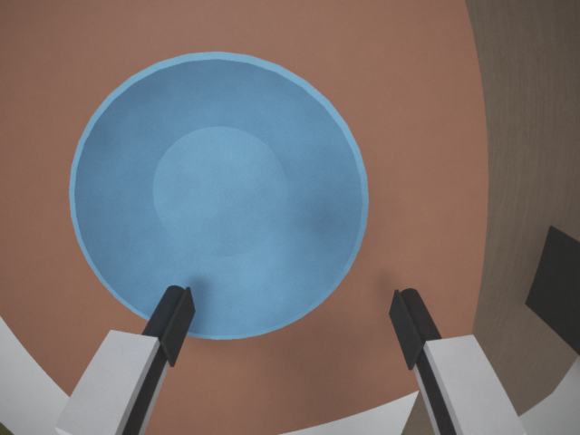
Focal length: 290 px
Relative to the camera, is the bowl at (219, 193) nearer than the spot at (485, 43)? (Y/N)

Y

what depth is the spot at (196, 385) at

21.2cm

Measure the bowl at (219, 193) to the spot at (539, 210), straight line.

188.9cm

Can you tell how far the spot at (428, 81) is from the camera?

14.6cm

